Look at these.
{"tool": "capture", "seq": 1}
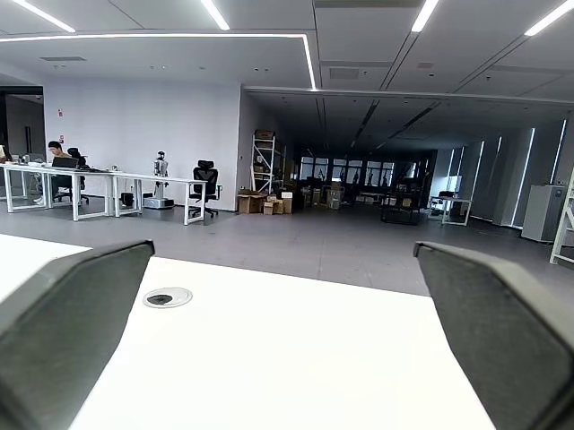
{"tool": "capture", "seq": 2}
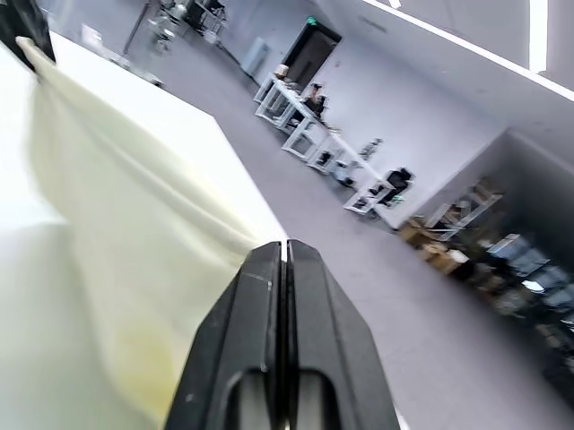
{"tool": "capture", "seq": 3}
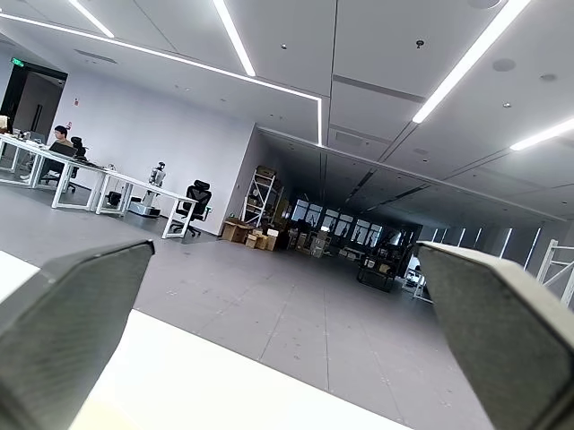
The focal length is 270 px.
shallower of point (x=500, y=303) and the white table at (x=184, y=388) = point (x=500, y=303)
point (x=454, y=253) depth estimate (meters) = 0.074
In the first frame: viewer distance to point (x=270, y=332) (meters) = 0.295
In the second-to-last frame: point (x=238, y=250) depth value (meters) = 0.115
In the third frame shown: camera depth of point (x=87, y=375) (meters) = 0.063
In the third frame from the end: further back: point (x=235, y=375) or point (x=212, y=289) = point (x=212, y=289)
